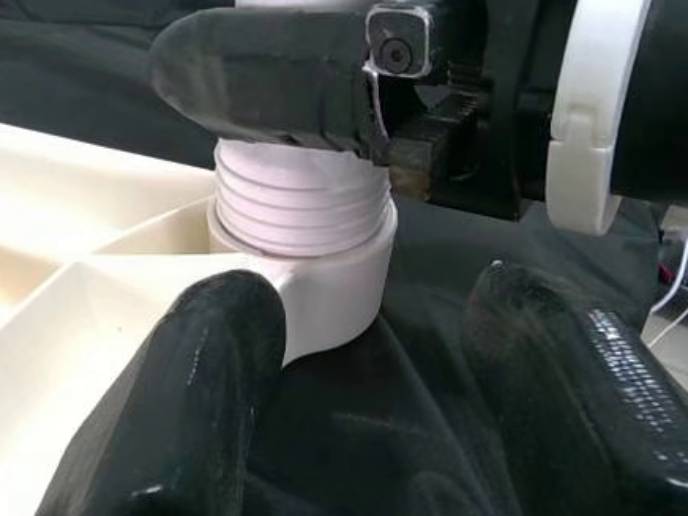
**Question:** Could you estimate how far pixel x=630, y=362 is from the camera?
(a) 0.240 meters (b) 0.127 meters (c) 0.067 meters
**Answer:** (c)

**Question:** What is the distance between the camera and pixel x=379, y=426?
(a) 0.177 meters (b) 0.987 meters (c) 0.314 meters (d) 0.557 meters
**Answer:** (a)

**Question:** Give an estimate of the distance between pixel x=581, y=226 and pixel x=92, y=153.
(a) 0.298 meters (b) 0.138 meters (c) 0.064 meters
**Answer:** (b)

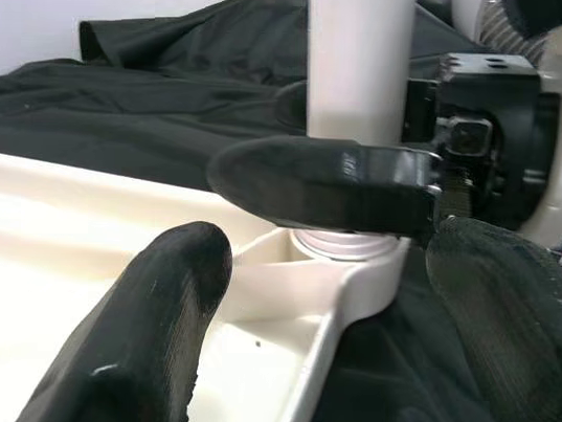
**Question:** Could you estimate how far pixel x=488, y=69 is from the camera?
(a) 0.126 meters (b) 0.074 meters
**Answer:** (a)

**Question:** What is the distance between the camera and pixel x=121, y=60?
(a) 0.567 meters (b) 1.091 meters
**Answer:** (a)

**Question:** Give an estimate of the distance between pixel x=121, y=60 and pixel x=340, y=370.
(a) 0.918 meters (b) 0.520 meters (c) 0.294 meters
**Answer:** (b)

